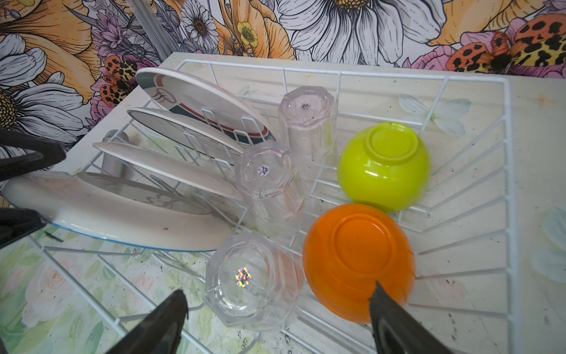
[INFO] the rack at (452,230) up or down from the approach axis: Down
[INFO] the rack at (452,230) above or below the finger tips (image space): Above
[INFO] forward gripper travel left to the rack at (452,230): 13 centimetres
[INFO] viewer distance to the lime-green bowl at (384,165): 22 centimetres
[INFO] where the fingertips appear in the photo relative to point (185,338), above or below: Above
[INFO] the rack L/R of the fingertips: Right
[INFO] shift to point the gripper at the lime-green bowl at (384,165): 12 centimetres to the right and 1 centimetre up
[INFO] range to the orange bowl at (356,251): 18 centimetres
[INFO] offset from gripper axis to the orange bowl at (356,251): 7 centimetres to the right, then 4 centimetres down
